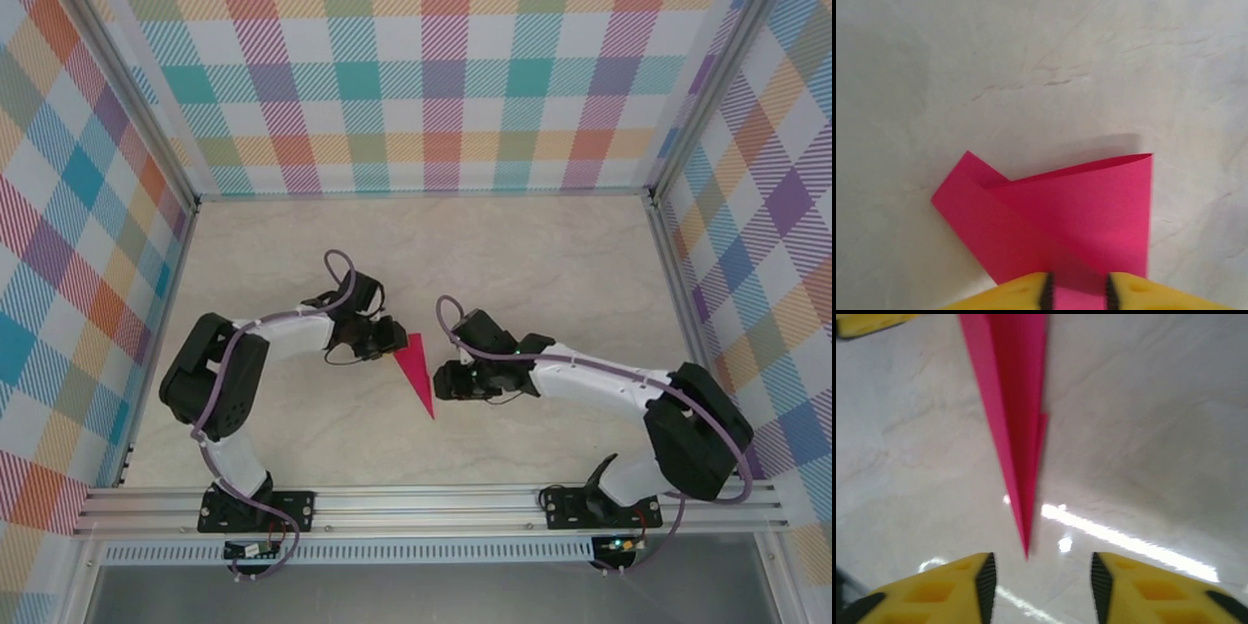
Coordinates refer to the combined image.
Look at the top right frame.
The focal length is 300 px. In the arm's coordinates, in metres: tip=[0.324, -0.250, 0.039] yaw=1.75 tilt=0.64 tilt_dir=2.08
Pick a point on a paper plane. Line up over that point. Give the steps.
Paper plane: pixel (1081, 211)
Going straight down, the gripper lands at: (1079, 287)
Error right in the picture ≈ 0.011 m
Error up in the picture ≈ 0.018 m
Picture right, in the arm's axes = (cos(yaw), sin(yaw)) = (cos(1.75), sin(1.75)) = (-0.178, 0.984)
Picture up, in the arm's axes = (-sin(yaw), cos(yaw)) = (-0.984, -0.178)
Move = error right × picture right + error up × picture up = 0.011 × (-0.178, 0.984) + 0.018 × (-0.984, -0.178) = (-0.020, 0.008) m
New position = tip + move = (0.324, -0.250) + (-0.020, 0.008) = (0.304, -0.242) m
Distance to move = √((-0.020)² + 0.008²) = 0.022 m
Already lined up (within 0.02 m)? 0.022 ≥ 0.02, so no
